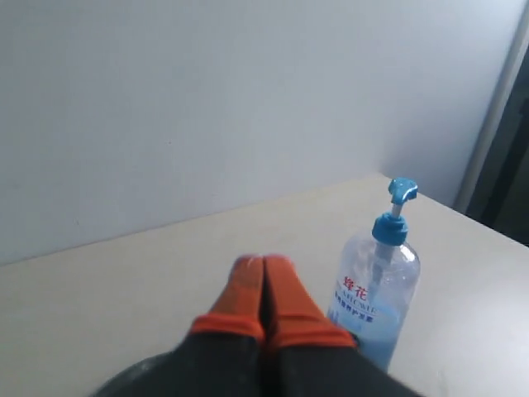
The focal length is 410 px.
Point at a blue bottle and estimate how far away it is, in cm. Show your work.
Location: (378, 270)
Edge pixels: (356, 337), (409, 180)
Size in pixels = √((409 - 356)² + (337 - 180)²) = 166 px
True size ≈ 18.5 cm
Distance = focal length · true size / size in pixels = 410 · 18.5 / 166 = 45.7 cm
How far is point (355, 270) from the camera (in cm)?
44.4
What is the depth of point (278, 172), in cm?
88.3
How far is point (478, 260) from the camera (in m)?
0.790
